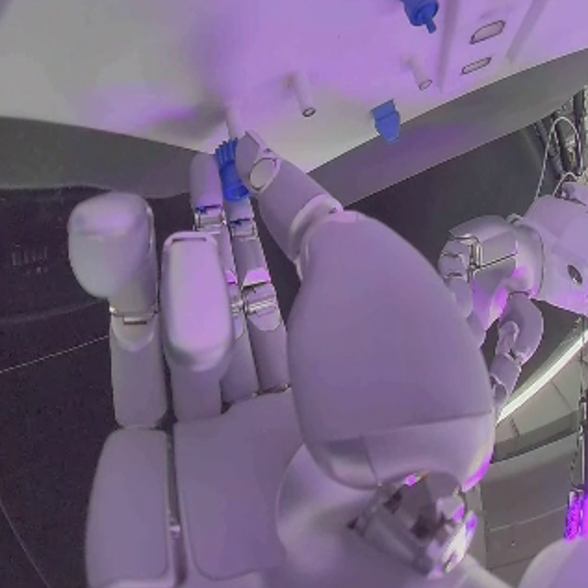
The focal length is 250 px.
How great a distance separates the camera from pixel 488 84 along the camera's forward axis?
161mm

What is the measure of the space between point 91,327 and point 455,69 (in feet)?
2.424

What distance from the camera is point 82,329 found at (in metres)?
0.476

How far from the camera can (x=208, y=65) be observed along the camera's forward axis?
85 millimetres

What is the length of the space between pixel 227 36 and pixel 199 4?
0.062ft

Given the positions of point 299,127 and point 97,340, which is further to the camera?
point 97,340

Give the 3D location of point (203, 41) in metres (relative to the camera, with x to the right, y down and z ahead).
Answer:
(-0.037, -0.076, 0.072)

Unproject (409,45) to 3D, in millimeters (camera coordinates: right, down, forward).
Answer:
(66, -111, 103)

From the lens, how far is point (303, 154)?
224mm

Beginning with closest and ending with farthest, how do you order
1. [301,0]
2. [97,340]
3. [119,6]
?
[119,6] → [301,0] → [97,340]

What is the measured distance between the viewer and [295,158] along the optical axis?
0.226 meters

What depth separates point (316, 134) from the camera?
18.9cm

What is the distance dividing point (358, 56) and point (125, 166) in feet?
0.510

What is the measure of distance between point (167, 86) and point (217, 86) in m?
0.025

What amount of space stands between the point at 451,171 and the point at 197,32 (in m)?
0.668

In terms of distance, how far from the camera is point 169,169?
6.47 inches

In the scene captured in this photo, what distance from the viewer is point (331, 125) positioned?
18.0 cm

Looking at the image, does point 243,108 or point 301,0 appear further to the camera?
point 243,108

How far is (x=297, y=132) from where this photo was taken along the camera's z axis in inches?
6.98

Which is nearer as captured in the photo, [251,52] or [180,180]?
[251,52]

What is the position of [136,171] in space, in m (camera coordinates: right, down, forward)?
(-0.112, -0.064, 0.146)

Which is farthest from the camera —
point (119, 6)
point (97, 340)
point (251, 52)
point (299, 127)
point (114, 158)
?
point (97, 340)

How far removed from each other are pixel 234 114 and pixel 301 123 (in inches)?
2.46
